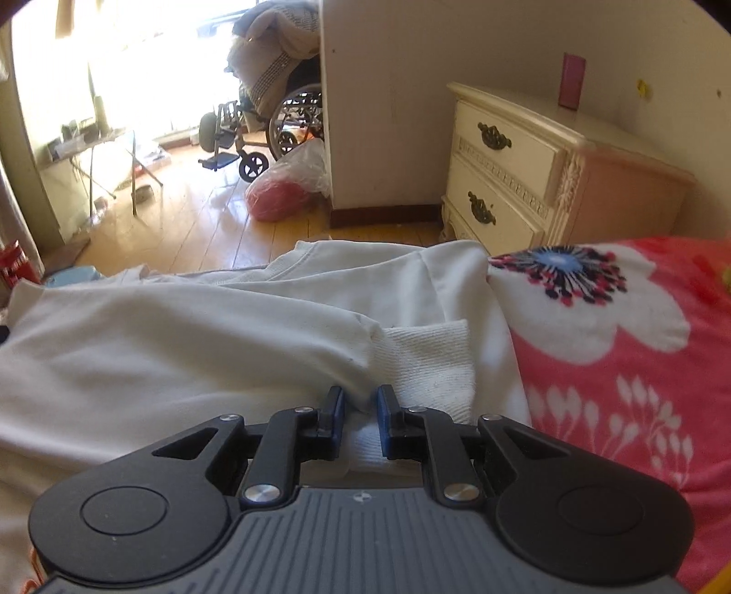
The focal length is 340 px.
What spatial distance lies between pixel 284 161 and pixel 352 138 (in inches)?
15.82

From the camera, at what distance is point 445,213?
1.047 meters

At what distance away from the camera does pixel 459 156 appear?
0.854 meters

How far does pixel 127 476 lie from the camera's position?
0.052 metres

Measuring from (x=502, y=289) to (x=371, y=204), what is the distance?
105.1cm

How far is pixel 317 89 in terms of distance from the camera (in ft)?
3.794

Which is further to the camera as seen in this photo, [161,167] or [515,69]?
[161,167]

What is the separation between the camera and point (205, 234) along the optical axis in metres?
1.283

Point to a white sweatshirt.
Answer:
(206, 338)

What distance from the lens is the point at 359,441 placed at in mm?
135

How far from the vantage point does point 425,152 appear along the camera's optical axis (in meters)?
1.072

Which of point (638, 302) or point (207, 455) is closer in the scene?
point (207, 455)

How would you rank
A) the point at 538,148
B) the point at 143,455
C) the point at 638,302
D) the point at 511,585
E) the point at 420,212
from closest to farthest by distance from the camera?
the point at 511,585
the point at 143,455
the point at 638,302
the point at 538,148
the point at 420,212

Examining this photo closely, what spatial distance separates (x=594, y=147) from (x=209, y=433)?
571 mm

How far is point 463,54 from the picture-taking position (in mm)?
823

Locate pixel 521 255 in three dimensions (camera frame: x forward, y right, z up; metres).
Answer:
(0.283, 0.144, 0.053)

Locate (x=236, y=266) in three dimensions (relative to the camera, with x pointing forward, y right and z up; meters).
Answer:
(1.108, -0.433, 0.162)

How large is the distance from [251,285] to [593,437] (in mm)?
236

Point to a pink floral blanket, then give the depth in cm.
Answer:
(640, 366), 17.9 cm
